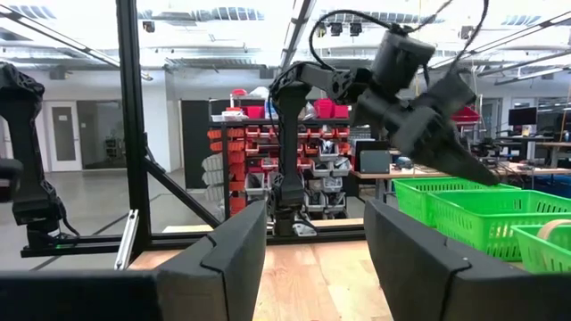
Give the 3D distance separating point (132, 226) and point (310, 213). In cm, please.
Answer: 189.6
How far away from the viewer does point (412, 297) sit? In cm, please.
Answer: 7.2
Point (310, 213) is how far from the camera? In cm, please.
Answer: 246.6
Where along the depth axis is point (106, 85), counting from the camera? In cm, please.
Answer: 503.3
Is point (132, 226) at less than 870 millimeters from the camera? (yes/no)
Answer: yes
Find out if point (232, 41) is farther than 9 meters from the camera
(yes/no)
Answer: no
